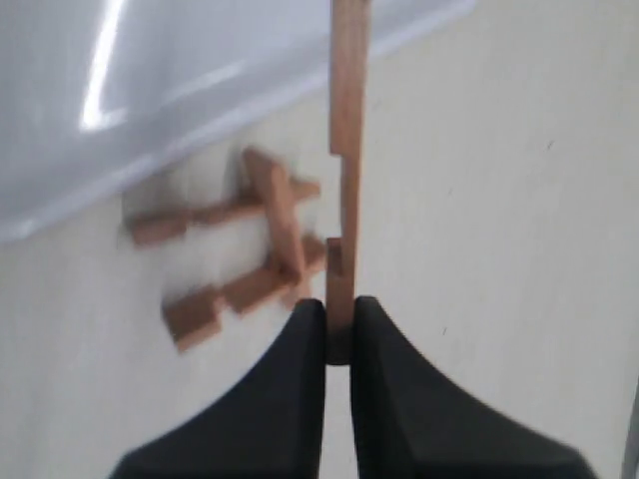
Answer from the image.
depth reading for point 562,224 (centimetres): 33.3
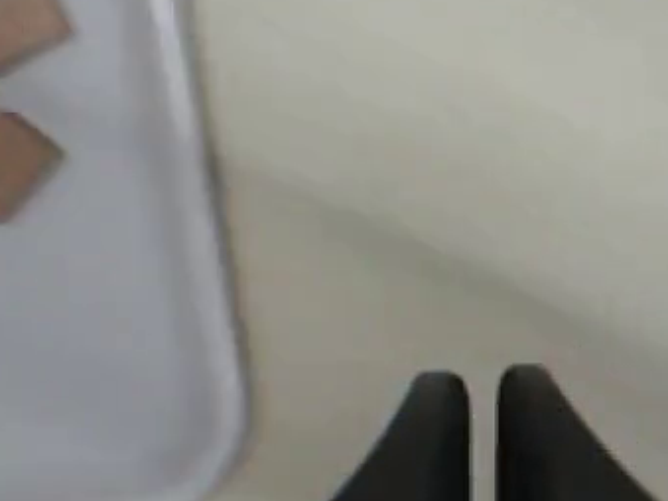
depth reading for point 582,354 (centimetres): 26.1
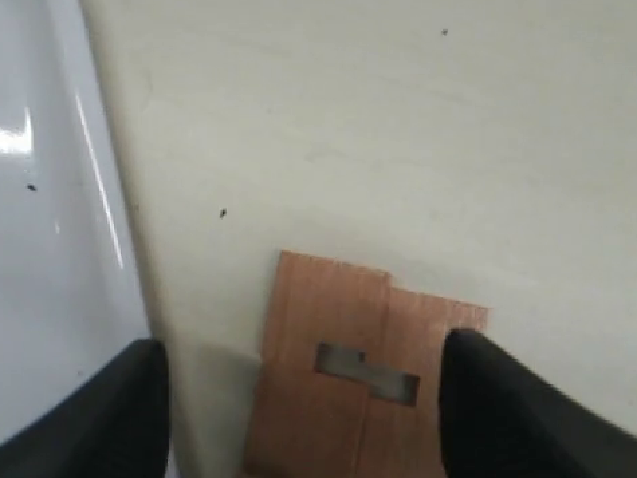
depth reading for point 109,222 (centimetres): 14.9
